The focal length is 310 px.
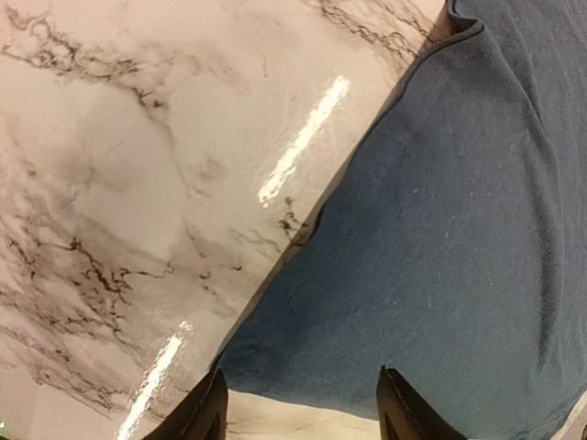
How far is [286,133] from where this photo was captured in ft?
0.394

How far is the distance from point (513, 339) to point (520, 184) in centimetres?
13.0

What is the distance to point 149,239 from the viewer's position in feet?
0.373

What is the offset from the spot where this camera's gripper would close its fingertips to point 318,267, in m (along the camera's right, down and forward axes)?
(0.008, -0.035, 0.043)

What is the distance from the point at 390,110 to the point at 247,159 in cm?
6.8

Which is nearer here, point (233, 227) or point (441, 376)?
point (233, 227)

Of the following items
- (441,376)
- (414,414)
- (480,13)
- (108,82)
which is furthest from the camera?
(441,376)

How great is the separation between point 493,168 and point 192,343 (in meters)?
0.187

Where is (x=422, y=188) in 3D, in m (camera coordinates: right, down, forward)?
(0.060, -0.019, 0.143)

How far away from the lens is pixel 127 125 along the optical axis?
0.334 feet

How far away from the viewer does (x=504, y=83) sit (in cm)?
14.7

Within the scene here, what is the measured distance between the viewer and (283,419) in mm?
152

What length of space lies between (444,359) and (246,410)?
0.130 m

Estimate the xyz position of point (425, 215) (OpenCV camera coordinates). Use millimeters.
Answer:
(63, -5, 147)

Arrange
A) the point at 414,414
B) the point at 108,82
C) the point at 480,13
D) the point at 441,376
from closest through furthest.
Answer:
the point at 414,414
the point at 108,82
the point at 480,13
the point at 441,376

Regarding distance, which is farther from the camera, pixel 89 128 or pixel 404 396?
pixel 89 128

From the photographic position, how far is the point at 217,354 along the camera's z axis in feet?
0.433

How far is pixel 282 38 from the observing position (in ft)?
0.362

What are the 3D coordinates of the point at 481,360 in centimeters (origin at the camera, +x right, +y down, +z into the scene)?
(14.0, 10.3, 19.4)

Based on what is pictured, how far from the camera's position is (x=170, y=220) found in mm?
114

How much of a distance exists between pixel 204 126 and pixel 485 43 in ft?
0.528

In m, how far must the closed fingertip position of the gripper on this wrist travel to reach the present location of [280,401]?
0.069

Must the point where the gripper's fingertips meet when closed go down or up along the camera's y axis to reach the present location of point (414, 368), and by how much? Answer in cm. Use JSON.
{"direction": "down", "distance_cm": 3.6}

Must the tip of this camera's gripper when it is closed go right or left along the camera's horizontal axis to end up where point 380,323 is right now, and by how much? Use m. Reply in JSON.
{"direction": "right", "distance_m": 0.041}

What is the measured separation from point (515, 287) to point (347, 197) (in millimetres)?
159

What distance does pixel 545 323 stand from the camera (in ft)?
0.705

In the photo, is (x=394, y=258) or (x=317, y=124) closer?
(x=317, y=124)
